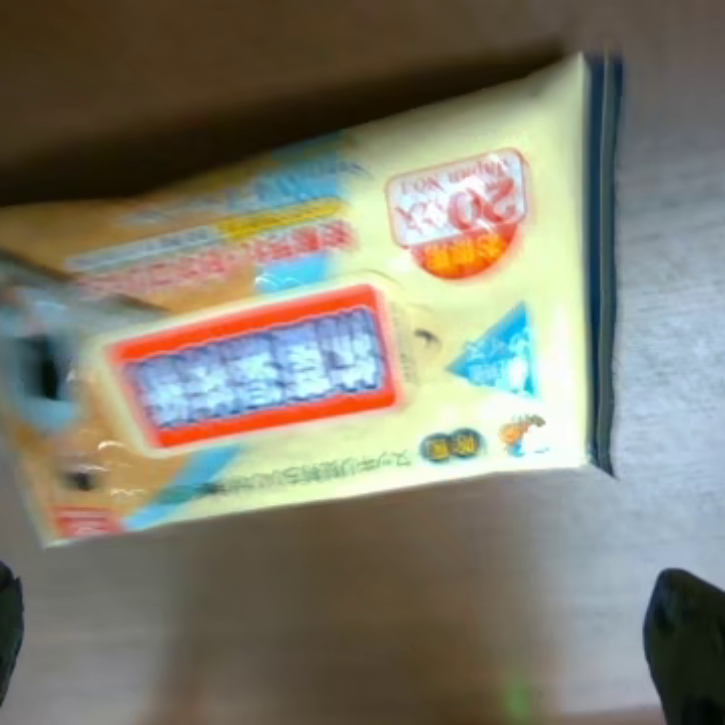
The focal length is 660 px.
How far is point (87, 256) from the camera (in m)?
0.195
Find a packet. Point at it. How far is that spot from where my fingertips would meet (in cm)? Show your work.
Where the fingertips would meet: at (329, 600), depth ≈ 9.5 cm
Packet: at (299, 331), depth ≈ 19.6 cm
Ahead = object depth - fingertip depth = 19.6 - 9.5 = 10.1 cm
Right of the fingertips ≈ -0.9 cm
Down from the fingertips ≈ -4.4 cm
Total distance = sqrt(ahead^2 + right^2 + down^2) = sqrt(10.1^2 + (-0.9)^2 + (-4.4)^2) = 11.1 cm
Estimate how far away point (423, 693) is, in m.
0.351
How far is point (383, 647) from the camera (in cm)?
33.1
